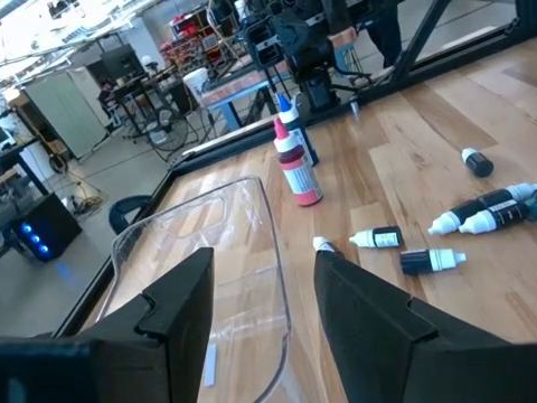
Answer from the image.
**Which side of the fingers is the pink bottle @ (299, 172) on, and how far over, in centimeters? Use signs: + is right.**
6.8

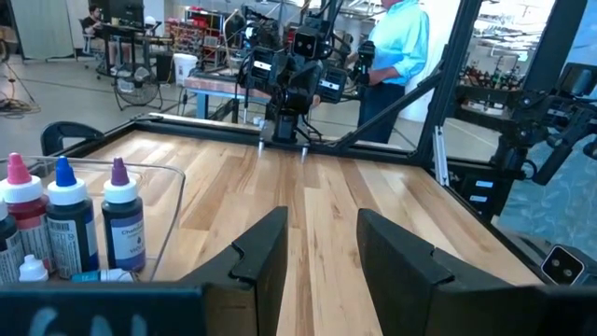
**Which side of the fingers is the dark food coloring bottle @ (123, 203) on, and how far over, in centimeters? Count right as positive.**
-17.7

